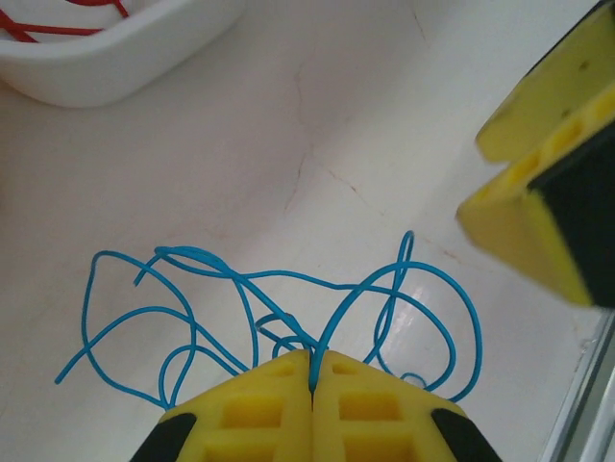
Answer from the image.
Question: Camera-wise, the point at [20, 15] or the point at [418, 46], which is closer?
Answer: The point at [20, 15] is the nearer one.

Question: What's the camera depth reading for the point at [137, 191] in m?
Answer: Looks like 0.192 metres.

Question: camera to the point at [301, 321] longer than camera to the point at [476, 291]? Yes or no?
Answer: no

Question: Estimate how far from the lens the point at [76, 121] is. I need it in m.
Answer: About 0.189 metres from the camera.

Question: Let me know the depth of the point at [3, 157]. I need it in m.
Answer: About 0.177 metres from the camera.

